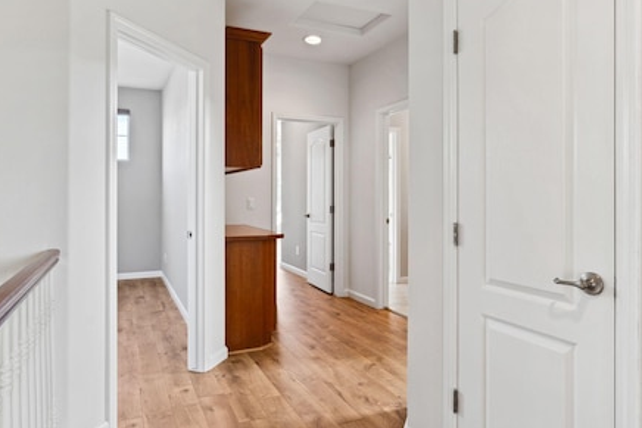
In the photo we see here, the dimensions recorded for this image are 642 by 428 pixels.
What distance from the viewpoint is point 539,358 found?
1.54 m

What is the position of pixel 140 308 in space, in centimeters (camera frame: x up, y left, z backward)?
(-99, 191, -454)

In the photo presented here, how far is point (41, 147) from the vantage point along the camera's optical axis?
185cm

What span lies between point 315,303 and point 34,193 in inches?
134

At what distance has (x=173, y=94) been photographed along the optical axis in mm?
4941

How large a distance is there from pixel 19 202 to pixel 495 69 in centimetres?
202

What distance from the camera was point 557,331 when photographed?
4.84 feet

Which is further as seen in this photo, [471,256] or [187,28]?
[187,28]

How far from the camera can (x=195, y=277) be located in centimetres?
297

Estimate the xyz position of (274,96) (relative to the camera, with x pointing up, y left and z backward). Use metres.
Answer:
(1.30, 0.52, -4.76)

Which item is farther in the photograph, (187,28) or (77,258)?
(187,28)

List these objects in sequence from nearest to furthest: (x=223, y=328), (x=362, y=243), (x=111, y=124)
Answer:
1. (x=111, y=124)
2. (x=223, y=328)
3. (x=362, y=243)

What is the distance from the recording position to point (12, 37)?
1.80 meters

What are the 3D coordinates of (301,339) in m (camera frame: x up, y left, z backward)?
(-1.04, 0.17, -3.68)

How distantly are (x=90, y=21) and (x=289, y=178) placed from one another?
15.8ft

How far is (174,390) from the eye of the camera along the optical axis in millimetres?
2670

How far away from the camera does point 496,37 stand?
1639 millimetres

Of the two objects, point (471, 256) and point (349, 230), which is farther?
point (349, 230)

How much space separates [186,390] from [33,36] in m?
2.10

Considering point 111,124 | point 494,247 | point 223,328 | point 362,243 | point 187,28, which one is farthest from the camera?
point 362,243

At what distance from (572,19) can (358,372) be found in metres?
2.38

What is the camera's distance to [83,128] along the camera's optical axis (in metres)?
1.97

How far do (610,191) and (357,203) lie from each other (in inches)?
146
